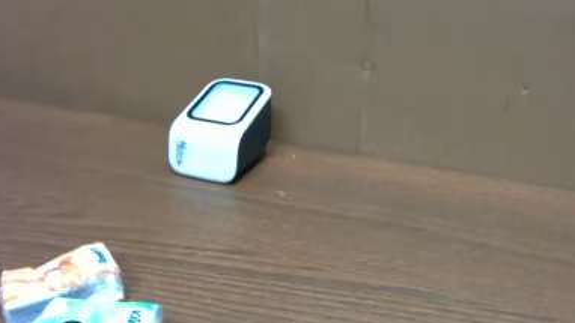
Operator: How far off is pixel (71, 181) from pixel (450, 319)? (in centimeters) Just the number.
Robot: 43.6
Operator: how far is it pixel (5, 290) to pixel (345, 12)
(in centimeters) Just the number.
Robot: 44.0
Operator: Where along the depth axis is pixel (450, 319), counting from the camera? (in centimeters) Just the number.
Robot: 35.8
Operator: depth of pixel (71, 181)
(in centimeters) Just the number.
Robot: 57.8
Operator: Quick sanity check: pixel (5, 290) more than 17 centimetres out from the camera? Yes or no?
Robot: Yes.
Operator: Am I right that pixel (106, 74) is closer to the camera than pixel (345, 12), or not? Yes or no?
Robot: No.
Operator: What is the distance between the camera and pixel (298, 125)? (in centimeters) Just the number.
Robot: 66.9
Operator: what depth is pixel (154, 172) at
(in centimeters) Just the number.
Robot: 60.3
